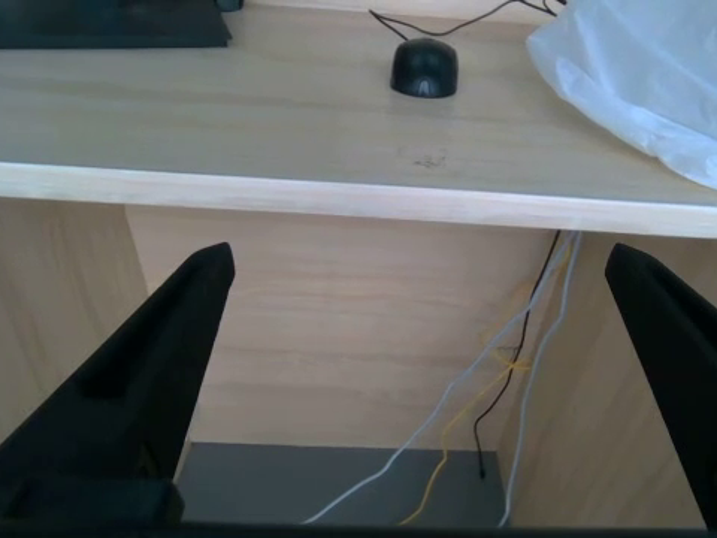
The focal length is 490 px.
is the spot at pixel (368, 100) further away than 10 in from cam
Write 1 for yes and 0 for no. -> 1
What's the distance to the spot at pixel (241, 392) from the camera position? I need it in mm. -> 1057 mm
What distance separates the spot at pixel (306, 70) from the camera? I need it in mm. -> 395 mm
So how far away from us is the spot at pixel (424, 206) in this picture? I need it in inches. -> 9 in
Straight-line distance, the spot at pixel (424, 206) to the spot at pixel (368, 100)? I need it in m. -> 0.15 m
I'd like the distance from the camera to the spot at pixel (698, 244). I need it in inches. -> 20 in
